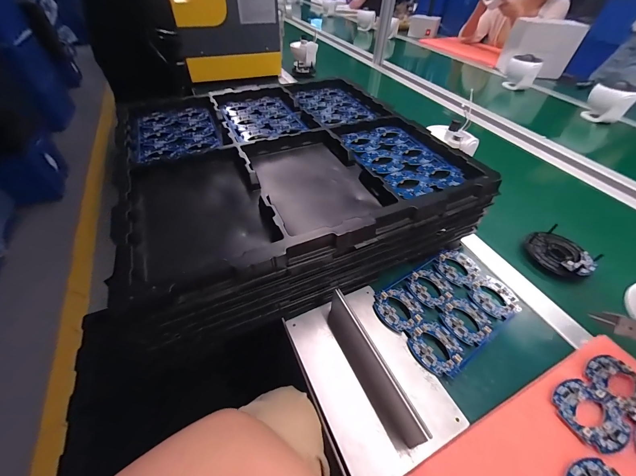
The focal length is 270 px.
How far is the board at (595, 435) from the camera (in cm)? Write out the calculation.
Edge pixels: (560, 383), (624, 447)
Real span ~ 10.2 cm
Span in the image = sqrt((624 - 560)**2 + (447 - 383)**2) = 91 px
Depth = focal length * real span / span in the image = 270 * 10.2 / 91 = 30.3 cm
